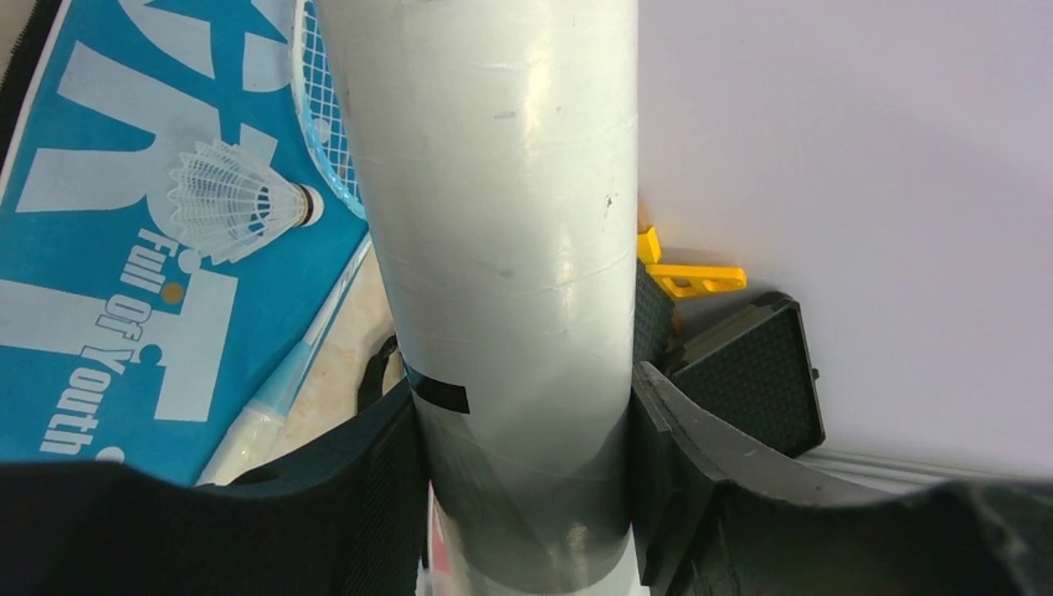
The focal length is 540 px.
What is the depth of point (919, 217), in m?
0.583
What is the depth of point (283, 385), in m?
0.320
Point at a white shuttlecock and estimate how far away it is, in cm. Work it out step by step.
Location: (239, 204)
Edges: (210, 256), (263, 163)
Apparent size = √((263 - 210)² + (256 - 163)²) = 107 px
Actual size ≈ 6.3 cm
Distance from the camera = focal length × actual size / apparent size = 540 × 6.3 / 107 = 31.8 cm
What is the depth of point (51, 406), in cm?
24.3
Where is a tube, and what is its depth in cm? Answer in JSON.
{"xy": [488, 86], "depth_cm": 7.2}
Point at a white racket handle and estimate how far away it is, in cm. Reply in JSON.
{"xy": [250, 437], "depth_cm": 30.1}
